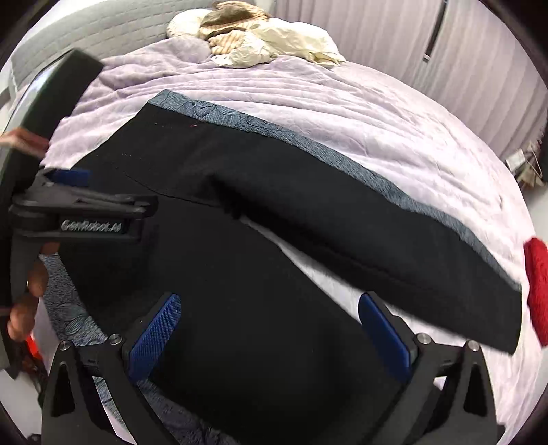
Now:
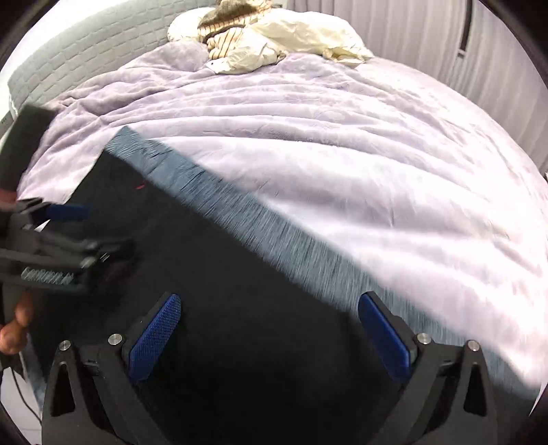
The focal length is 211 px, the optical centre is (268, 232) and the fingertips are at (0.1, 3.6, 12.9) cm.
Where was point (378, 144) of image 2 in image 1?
[353, 115]
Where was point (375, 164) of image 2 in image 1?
[352, 123]
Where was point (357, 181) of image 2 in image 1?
[344, 128]
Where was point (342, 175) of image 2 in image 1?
[334, 125]
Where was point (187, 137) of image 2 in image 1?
[223, 101]
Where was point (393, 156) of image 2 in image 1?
[363, 121]
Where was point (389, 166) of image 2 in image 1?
[361, 125]
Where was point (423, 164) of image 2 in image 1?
[383, 127]
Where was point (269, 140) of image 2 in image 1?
[286, 106]
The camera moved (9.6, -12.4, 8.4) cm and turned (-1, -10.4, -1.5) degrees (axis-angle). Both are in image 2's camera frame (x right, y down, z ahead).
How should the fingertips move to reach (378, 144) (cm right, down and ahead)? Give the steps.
Match in image 1: (353, 115)
Lens distortion: too large to triangulate
Depth ≈ 22.0 cm
Right of the camera ≈ 13.8 cm
Down from the camera ≈ -10.9 cm
Offset = (right, down, depth) - fingertips = (13.8, -10.9, 22.0) - (0.1, 3.6, 12.9) = (13.7, -14.5, 9.1) cm
Would the fingertips close on that exact spot? no
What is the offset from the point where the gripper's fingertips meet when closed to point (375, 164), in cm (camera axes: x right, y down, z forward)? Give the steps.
Match in image 1: (352, 123)
Lens distortion: too large to triangulate
Depth ≈ 19.9 cm
Right of the camera ≈ 11.7 cm
Down from the camera ≈ -7.4 cm
Offset = (right, down, depth) - fingertips = (11.7, -7.4, 19.9) - (0.1, 3.6, 12.9) = (11.6, -11.0, 7.0) cm
Would the fingertips close on that exact spot? no
